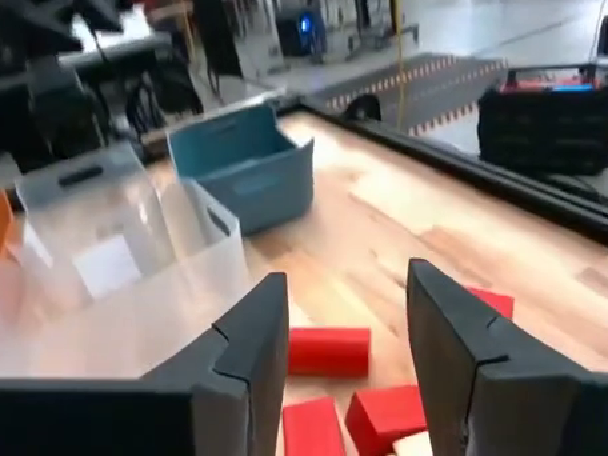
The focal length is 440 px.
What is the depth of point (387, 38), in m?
4.77
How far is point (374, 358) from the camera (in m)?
0.29
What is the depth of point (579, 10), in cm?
382.8
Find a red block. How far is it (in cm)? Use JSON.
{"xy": [328, 350], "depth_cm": 27.5}
